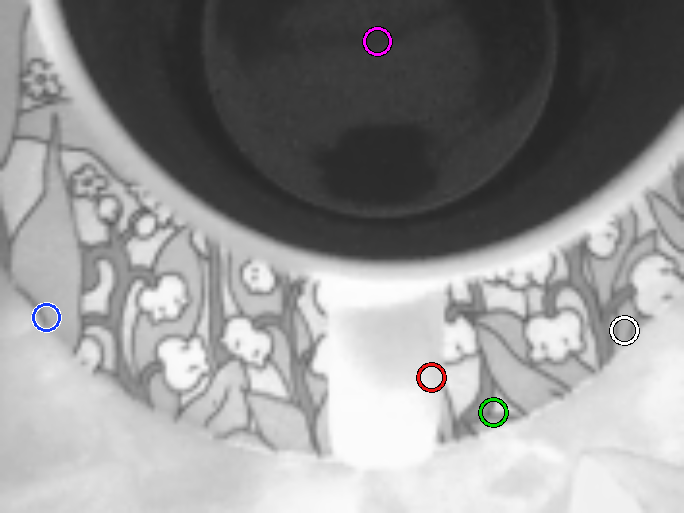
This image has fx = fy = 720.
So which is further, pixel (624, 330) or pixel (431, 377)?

pixel (624, 330)

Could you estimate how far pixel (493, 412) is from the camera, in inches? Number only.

6.4

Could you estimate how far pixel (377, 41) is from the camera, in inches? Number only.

6.0

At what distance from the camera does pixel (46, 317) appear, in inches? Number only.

6.4

